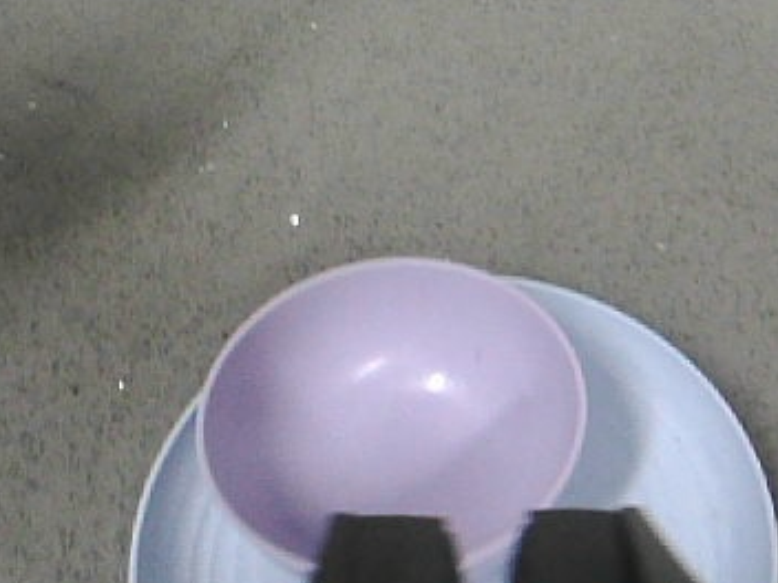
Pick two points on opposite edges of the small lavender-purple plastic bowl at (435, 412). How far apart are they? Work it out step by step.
Actual span ≈ 13.1 cm
Endpoints: (197, 416), (584, 410)
Span in pixels = √((584 - 197)² + (416 - 410)²) = 387 px
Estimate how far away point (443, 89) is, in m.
0.571
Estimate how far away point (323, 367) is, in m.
0.421
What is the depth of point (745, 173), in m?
0.529
